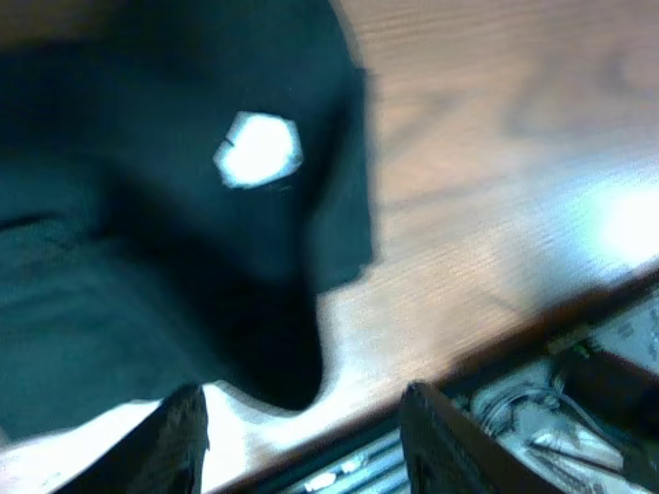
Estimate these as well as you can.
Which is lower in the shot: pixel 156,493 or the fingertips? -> pixel 156,493
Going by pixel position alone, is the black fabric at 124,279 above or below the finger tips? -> above
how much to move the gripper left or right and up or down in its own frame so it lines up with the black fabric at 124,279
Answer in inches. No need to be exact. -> 4 left and 2 down
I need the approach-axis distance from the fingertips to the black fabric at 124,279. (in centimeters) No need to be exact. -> 13
